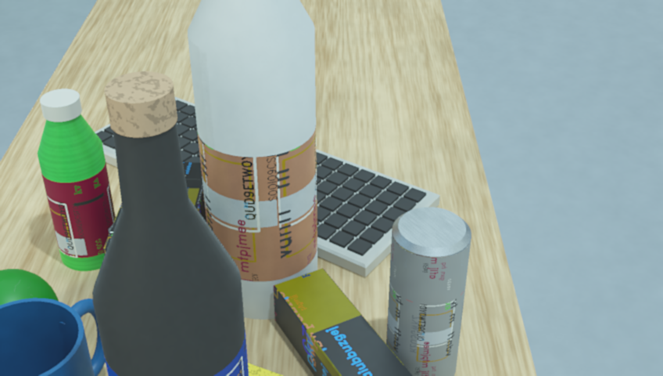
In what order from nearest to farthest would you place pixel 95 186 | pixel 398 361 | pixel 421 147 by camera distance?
pixel 398 361
pixel 95 186
pixel 421 147

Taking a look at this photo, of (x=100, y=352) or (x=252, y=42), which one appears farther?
(x=100, y=352)

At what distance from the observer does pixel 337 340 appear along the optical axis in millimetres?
616

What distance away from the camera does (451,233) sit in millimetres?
564

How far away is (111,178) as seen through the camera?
2.815ft

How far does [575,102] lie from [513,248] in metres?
0.814

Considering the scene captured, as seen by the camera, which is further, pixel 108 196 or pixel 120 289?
pixel 108 196

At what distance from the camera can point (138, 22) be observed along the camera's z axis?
1.174 meters

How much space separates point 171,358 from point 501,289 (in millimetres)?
373

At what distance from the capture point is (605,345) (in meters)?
1.837

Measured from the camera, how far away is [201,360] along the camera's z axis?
42.8 cm

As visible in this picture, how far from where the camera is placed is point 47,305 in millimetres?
561

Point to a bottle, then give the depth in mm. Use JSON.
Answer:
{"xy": [163, 253], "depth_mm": 404}

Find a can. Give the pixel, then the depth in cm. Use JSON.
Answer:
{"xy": [428, 289], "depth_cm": 56.6}

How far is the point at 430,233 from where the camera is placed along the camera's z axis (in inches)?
22.17

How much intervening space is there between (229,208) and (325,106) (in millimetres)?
370

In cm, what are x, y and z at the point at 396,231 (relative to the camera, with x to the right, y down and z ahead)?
(4.3, 2.9, 56.8)

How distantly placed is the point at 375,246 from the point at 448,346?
0.529 ft

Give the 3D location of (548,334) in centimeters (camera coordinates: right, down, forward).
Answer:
(47.3, 32.0, 186.2)
